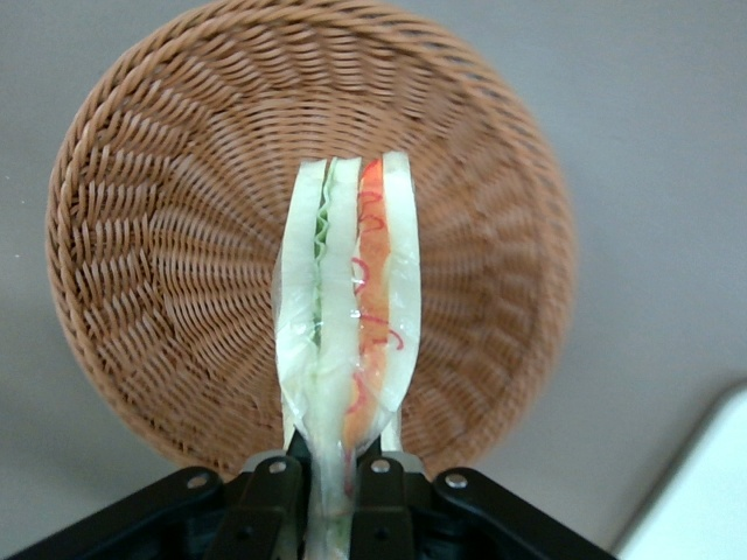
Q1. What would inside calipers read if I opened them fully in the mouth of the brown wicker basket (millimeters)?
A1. about 265 mm

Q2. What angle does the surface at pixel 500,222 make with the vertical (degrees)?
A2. about 30 degrees

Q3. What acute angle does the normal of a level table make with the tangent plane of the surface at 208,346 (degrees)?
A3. about 85 degrees

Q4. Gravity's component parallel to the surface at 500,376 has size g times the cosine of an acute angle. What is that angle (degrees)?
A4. about 26 degrees

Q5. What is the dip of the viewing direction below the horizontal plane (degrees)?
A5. about 76 degrees

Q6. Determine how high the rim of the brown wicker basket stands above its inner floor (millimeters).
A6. about 48 mm

